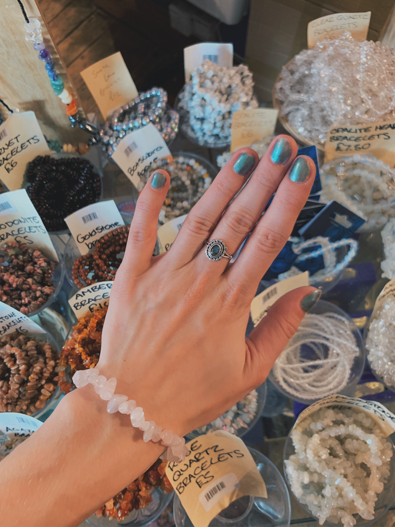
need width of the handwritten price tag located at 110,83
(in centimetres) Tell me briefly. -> About 5.4 centimeters, judging by the image.
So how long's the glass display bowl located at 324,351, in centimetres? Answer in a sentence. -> It measures roughly 8.7 centimeters.
